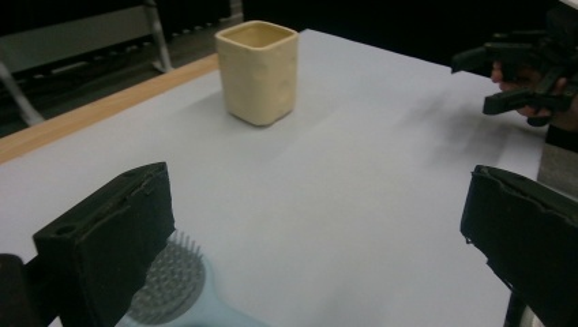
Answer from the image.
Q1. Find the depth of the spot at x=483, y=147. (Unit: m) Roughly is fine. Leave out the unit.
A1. 0.39

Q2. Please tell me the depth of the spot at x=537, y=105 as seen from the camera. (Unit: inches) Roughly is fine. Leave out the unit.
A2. 12

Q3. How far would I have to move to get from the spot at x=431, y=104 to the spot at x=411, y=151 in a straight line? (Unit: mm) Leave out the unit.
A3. 134

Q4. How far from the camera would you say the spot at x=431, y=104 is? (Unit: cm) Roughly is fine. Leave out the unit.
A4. 46

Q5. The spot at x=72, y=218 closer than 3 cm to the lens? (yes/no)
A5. no

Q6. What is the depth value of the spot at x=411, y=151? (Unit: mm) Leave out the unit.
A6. 377

